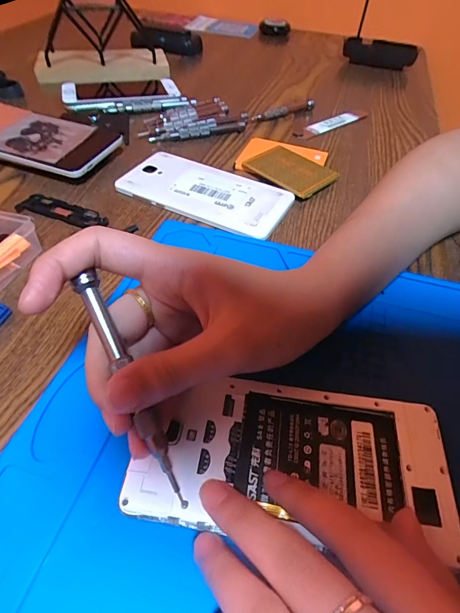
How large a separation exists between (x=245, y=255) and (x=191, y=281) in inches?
5.11

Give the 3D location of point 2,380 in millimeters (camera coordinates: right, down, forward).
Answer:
(-121, 40, 196)

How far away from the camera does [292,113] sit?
447 mm

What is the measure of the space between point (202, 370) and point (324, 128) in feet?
1.252

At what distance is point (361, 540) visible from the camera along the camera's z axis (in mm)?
121

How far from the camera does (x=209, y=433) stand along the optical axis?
172 mm

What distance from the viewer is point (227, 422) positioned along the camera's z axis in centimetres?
17.5

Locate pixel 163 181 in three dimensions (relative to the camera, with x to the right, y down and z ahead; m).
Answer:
(-0.058, -0.109, 0.321)

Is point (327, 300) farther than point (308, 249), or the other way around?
point (308, 249)

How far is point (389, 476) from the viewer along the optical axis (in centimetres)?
16.7

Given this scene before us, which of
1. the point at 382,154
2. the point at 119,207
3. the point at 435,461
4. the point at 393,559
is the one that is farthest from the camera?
the point at 382,154

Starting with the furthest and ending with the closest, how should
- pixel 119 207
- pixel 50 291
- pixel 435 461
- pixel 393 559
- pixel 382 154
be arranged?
pixel 382 154 > pixel 119 207 > pixel 435 461 > pixel 50 291 > pixel 393 559

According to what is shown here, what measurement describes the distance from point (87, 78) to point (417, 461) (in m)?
0.585

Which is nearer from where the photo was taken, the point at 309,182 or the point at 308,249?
the point at 308,249

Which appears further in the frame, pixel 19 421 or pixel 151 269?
pixel 19 421

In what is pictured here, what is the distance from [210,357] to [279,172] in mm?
245

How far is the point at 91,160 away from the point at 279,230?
175 millimetres

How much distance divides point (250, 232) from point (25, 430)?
195 mm

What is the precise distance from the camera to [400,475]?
6.53 inches

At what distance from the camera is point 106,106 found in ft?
1.396

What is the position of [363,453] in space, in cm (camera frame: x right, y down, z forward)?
(6.3, 6.9, 17.3)

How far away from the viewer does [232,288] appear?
0.508ft

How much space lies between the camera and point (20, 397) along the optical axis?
19.1 cm
